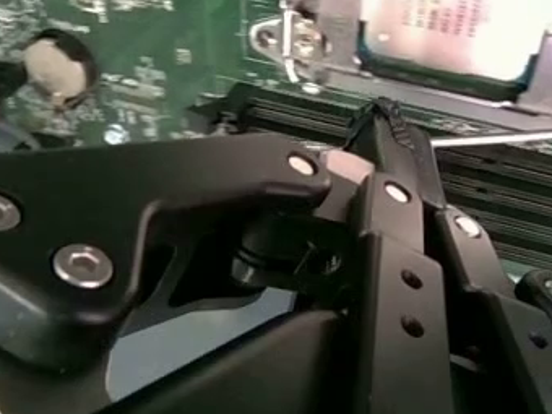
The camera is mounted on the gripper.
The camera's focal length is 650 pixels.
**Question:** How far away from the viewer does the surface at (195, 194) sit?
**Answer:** 97 millimeters

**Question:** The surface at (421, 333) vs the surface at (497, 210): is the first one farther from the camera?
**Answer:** no

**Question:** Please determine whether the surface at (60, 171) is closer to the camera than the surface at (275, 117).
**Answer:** yes

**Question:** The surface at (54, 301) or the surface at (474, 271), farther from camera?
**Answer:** the surface at (474, 271)

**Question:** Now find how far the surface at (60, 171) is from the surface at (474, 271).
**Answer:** 68 millimeters

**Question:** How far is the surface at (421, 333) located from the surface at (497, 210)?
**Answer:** 105 millimeters

